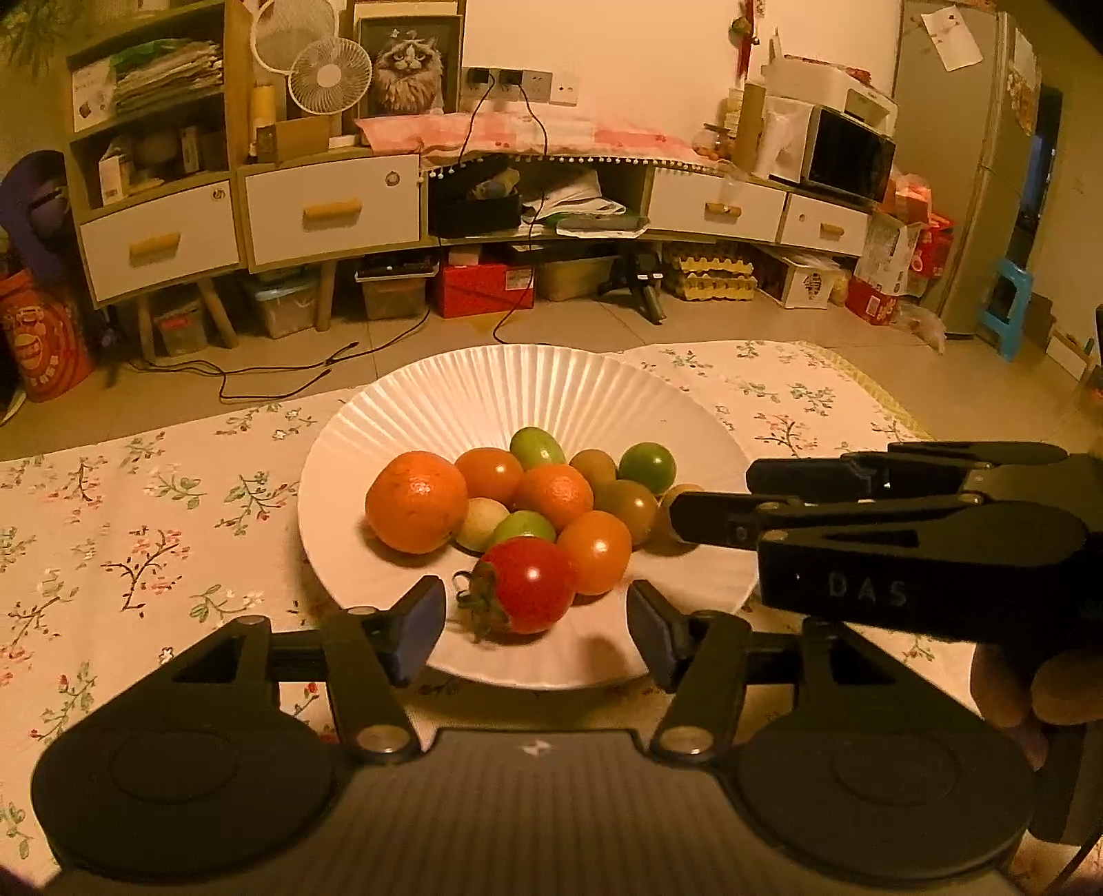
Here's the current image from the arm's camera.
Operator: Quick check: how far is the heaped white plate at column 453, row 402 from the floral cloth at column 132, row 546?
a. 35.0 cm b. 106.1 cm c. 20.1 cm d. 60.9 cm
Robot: c
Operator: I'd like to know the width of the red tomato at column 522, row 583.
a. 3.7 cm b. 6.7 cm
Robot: a
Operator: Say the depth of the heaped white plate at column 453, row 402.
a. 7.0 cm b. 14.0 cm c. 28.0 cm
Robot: c
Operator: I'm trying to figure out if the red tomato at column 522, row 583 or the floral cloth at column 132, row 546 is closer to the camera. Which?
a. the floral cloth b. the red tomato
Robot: b
